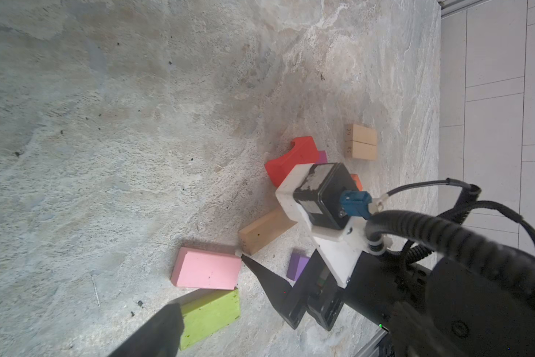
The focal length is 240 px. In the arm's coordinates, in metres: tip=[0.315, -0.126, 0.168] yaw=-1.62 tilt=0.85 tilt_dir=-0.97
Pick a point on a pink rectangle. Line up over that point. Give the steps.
Pink rectangle: at (207, 270)
Going straight down, the gripper lands at: (159, 241)
Offset right in the image ~ 0.037 m
Offset up in the image ~ -0.028 m
Image right, in the arm's axes = (cos(yaw), sin(yaw)) = (cos(-1.62), sin(-1.62)) = (-0.049, -0.999)
Image up, in the arm's axes = (-sin(yaw), cos(yaw)) = (0.999, -0.049)
Move = offset right * image right + offset up * image up = 0.037 * (-0.049, -0.999) + (-0.028) * (0.999, -0.049) = (-0.030, -0.036) m
Goal = tip + move = (0.315, -0.126) + (-0.030, -0.036) = (0.285, -0.162) m
Distance to move = sqrt((-0.030)**2 + (-0.036)**2) = 0.047 m
Already lined up (within 0.02 m)? 0.047 >= 0.02, so no
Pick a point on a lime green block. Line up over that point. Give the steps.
Lime green block: at (210, 312)
Going straight down, the gripper lands at: (159, 241)
Offset right in the image ~ 0.040 m
Offset up in the image ~ -0.067 m
Image right, in the arm's axes = (cos(yaw), sin(yaw)) = (cos(-1.62), sin(-1.62)) = (-0.049, -0.999)
Image up, in the arm's axes = (-sin(yaw), cos(yaw)) = (0.999, -0.049)
Move = offset right * image right + offset up * image up = 0.040 * (-0.049, -0.999) + (-0.067) * (0.999, -0.049) = (-0.069, -0.037) m
Goal = tip + move = (0.315, -0.126) + (-0.069, -0.037) = (0.246, -0.163) m
Distance to move = sqrt((-0.069)**2 + (-0.037)**2) = 0.078 m
Already lined up (within 0.02 m)? 0.078 >= 0.02, so no
